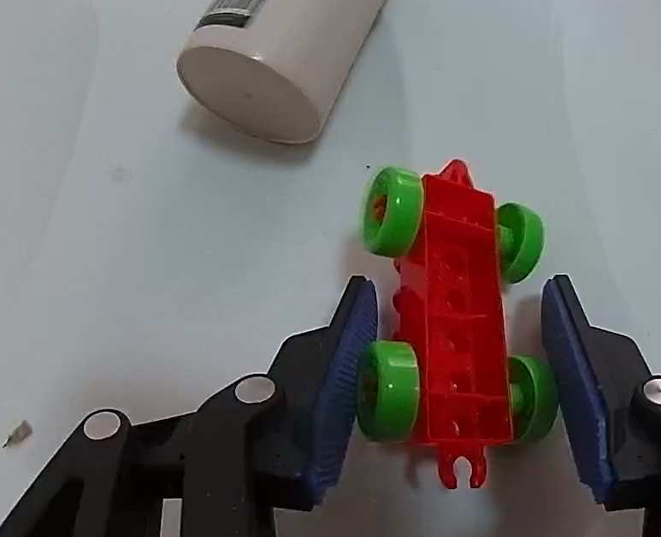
Question: Who is nearer to the camera, point (587, 372) or point (235, 336)?
Answer: Point (587, 372)

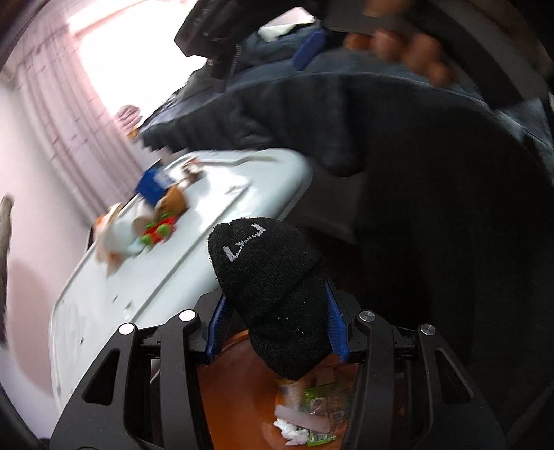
Question: Who is nearer to the camera, point (222, 213) or point (220, 314)?
Answer: Point (220, 314)

